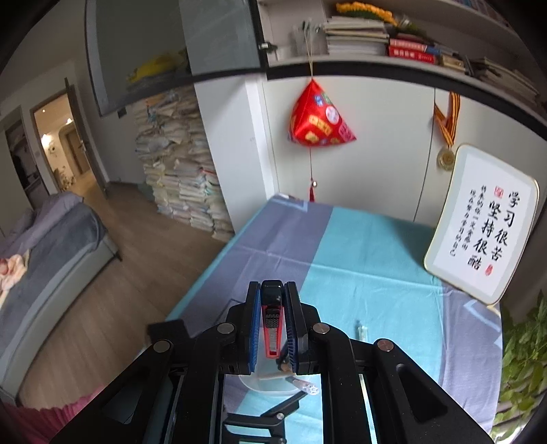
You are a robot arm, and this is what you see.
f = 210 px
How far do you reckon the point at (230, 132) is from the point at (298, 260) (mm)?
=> 532 mm
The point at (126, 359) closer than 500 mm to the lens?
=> no
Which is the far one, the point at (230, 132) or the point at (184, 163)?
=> the point at (184, 163)
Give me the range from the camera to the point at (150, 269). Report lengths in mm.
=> 1143 mm
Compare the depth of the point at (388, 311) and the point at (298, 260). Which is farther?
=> the point at (298, 260)
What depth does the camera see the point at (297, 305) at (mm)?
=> 94 mm
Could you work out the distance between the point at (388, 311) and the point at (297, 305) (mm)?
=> 261 mm
